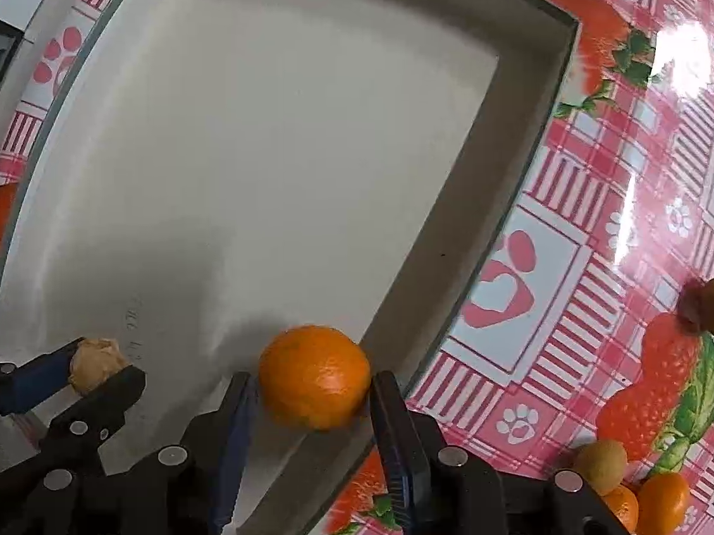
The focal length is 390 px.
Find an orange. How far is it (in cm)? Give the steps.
Pixel: (314, 373)
Edge pixels: (259, 363), (366, 388)
Span in the image = sqrt((366 - 259)^2 + (388 - 363)^2) = 110 px
Actual span ≈ 3.3 cm
Depth = focal length * actual span / span in the image = 390 * 3.3 / 110 = 11.7 cm
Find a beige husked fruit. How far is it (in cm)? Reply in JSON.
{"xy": [602, 461], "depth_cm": 12.4}
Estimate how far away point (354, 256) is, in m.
0.15
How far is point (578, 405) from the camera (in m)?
0.14
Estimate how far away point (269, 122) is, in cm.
16.1
